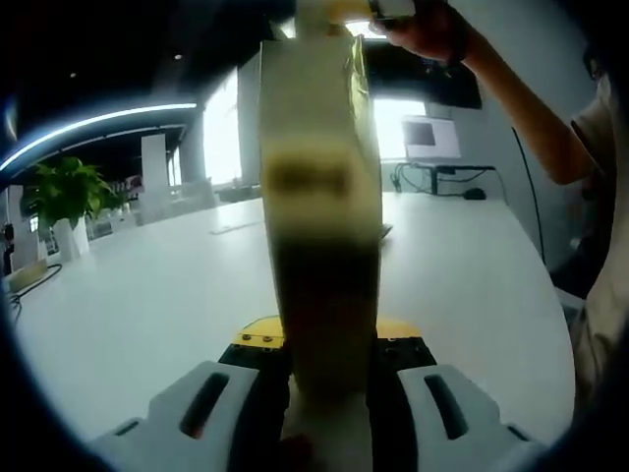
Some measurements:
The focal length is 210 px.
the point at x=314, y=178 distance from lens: 2.5 in
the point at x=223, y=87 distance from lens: 114.9 in
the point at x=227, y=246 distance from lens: 13.6 in
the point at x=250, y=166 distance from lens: 101.6 in
